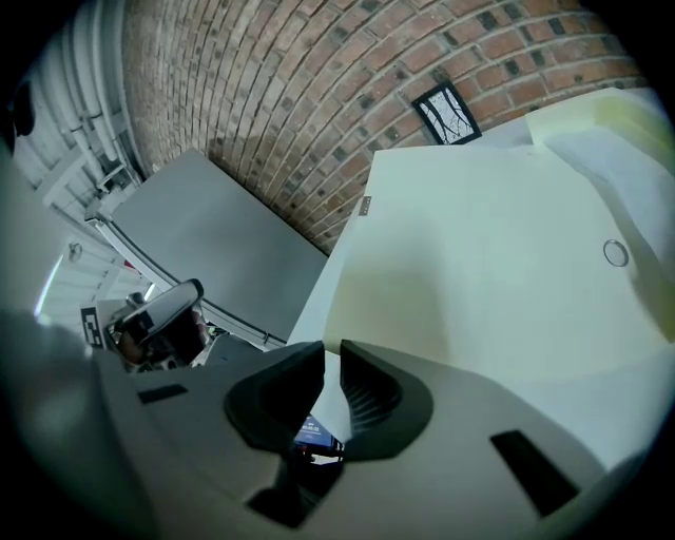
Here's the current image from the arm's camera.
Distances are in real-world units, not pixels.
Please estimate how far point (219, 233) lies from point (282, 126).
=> 47.3 centimeters
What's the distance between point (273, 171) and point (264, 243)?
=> 32.0 centimeters
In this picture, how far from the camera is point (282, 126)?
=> 42.7 centimeters
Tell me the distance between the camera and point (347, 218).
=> 69.4 centimeters
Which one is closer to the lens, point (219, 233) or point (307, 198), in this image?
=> Point (219, 233)
